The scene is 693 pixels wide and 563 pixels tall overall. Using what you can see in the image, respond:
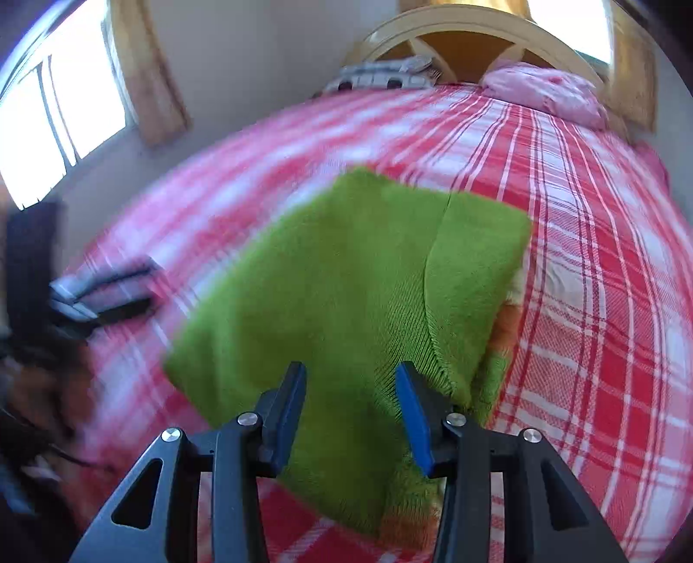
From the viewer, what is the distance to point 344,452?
0.123 m

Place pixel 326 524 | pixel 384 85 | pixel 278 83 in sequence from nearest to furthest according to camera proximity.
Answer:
1. pixel 326 524
2. pixel 384 85
3. pixel 278 83

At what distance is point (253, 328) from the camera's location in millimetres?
156

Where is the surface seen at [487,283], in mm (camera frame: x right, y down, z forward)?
(88, -10, 153)

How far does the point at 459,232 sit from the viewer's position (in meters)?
0.187

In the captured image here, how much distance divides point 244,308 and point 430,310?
116mm

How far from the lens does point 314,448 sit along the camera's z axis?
0.402ft

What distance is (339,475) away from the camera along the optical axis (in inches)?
4.58

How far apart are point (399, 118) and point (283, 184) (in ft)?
1.271

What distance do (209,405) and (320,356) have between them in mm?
79

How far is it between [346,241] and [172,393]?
7.67 inches

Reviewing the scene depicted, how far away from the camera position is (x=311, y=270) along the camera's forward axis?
7.16 inches

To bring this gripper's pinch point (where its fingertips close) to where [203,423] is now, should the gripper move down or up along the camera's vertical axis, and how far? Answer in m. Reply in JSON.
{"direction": "down", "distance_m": 0.057}

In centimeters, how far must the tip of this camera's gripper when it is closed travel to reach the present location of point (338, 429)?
3.4

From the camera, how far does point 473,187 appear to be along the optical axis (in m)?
0.285

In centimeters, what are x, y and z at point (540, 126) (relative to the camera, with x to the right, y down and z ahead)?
(51.8, -46.6, 45.9)

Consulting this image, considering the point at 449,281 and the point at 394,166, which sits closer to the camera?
the point at 449,281

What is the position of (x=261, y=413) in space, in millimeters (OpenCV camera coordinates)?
(-29, 38, 79)

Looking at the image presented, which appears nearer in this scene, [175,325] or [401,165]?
[175,325]

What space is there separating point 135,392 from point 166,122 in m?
1.551

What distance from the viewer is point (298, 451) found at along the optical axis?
122mm

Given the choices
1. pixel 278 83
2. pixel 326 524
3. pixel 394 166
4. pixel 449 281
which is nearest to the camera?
pixel 326 524

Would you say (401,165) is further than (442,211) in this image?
Yes

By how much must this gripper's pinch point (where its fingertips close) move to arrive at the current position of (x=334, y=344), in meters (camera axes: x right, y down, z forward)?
(-0.009, -0.010, 0.024)

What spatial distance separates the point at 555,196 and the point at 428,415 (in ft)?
1.152

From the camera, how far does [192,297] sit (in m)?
0.253

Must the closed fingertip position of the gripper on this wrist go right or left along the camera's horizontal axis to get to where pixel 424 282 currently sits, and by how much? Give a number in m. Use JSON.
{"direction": "right", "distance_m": 0.046}
